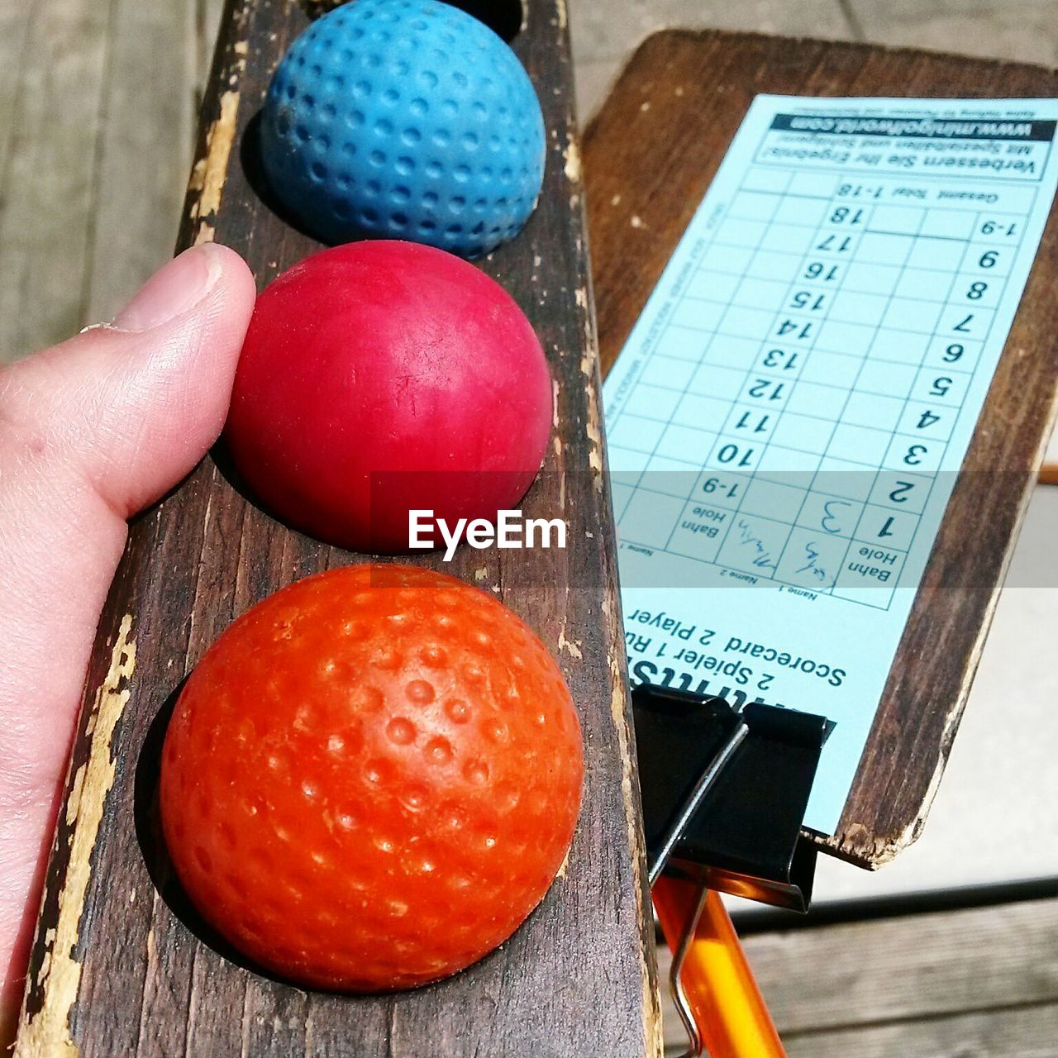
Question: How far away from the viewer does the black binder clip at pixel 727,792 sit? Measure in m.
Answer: Its depth is about 0.212 m.

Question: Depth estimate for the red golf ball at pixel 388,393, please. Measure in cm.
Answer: 19.6 cm or so.

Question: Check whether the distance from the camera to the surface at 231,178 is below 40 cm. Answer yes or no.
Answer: Yes.

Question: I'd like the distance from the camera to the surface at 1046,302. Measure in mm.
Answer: The camera is 254 mm from the surface at 1046,302.

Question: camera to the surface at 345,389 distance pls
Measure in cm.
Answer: Looks like 19.6 cm.

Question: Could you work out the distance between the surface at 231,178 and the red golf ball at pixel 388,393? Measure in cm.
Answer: Straight line: 6.2 cm.

